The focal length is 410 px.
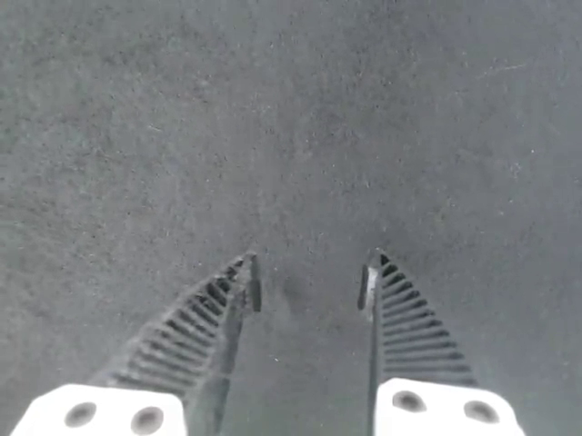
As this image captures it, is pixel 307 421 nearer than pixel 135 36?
No

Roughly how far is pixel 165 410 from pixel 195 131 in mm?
122

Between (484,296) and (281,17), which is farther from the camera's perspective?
(484,296)

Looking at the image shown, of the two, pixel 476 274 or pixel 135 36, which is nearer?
pixel 135 36

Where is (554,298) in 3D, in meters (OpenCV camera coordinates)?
(0.126, 0.041, 0.195)

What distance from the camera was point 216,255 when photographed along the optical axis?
0.589 ft

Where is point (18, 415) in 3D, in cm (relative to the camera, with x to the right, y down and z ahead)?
(-11.8, 9.1, 18.1)

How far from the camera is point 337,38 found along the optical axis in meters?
0.17

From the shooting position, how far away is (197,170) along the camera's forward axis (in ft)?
0.57

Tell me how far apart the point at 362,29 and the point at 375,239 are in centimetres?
9.0

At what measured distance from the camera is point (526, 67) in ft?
0.59

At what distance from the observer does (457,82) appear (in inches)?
7.06

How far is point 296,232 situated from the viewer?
181 millimetres

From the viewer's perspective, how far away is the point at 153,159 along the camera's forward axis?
0.567ft

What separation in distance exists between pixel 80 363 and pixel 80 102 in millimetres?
112

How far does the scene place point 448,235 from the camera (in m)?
0.19

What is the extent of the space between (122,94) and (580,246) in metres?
0.21

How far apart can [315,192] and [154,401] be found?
0.12 meters

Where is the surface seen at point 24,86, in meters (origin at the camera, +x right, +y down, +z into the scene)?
(-0.105, -0.050, 0.165)

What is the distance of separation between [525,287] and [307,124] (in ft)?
0.41

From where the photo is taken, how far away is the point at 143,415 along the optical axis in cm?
7.3
